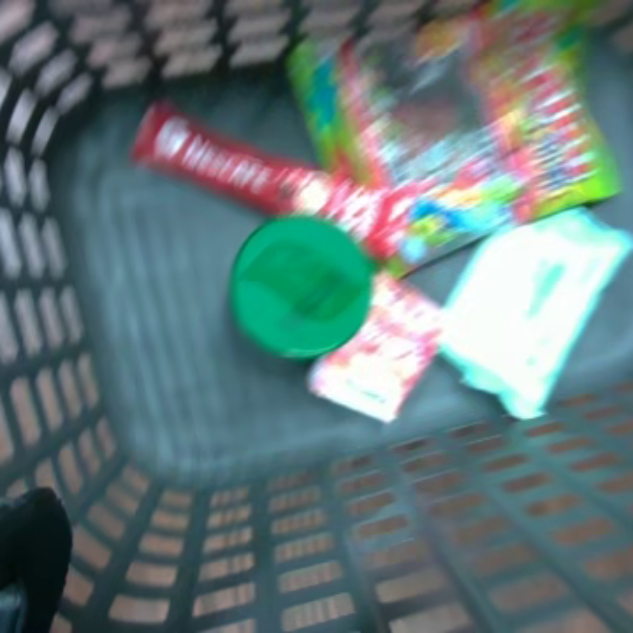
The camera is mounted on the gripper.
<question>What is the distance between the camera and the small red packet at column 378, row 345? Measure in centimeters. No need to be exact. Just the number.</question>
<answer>32</answer>
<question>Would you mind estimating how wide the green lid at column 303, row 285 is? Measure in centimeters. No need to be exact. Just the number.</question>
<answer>6</answer>
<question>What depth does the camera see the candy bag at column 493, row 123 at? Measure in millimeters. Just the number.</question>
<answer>319</answer>
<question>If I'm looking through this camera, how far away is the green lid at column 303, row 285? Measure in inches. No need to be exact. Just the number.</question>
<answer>10</answer>
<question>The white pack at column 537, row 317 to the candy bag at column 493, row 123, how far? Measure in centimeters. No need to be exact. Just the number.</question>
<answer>11</answer>
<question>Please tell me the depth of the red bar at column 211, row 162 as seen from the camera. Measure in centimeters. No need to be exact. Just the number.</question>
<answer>31</answer>
